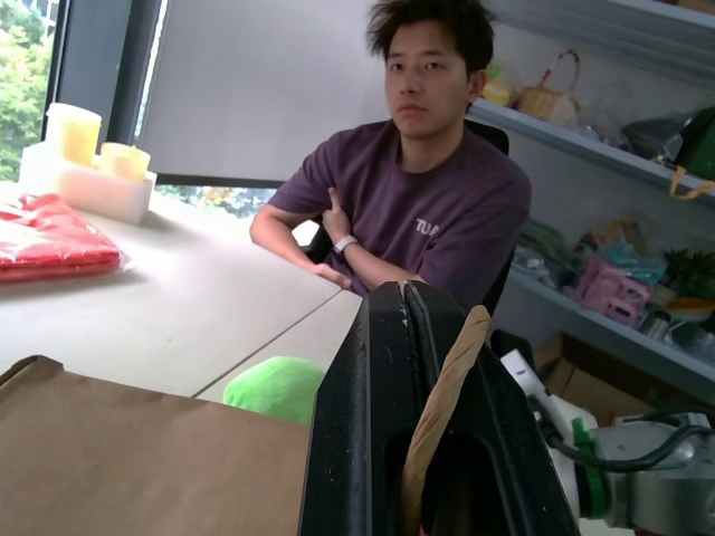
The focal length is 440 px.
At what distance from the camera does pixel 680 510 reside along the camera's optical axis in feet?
0.846

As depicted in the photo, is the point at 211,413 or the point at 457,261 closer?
the point at 211,413

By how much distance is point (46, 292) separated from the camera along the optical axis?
38.6cm

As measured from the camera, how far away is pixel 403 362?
6.5 centimetres

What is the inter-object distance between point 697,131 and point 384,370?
157.1 centimetres

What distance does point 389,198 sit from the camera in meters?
0.899

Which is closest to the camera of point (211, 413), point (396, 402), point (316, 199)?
point (396, 402)

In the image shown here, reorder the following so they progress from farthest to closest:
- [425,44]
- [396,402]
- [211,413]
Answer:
[425,44] → [211,413] → [396,402]

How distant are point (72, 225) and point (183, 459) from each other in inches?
13.41

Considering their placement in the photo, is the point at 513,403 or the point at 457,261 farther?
the point at 457,261

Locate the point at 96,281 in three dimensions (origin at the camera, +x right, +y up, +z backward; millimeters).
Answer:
(-258, -13, -431)

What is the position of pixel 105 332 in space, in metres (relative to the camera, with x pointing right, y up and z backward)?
(-0.214, -0.054, -0.369)

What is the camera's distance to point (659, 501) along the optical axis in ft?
0.865

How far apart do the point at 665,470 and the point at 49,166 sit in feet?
2.226

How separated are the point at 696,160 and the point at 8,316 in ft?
5.041

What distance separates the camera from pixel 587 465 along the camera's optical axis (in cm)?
28.4

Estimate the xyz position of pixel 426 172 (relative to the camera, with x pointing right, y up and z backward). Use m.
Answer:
(0.135, 0.192, -0.876)

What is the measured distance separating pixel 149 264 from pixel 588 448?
46.9 cm

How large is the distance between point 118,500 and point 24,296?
242mm

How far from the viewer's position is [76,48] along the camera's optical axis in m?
0.874

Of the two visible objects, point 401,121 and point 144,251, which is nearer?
point 144,251

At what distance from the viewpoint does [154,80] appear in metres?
0.895

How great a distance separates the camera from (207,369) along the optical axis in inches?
14.82
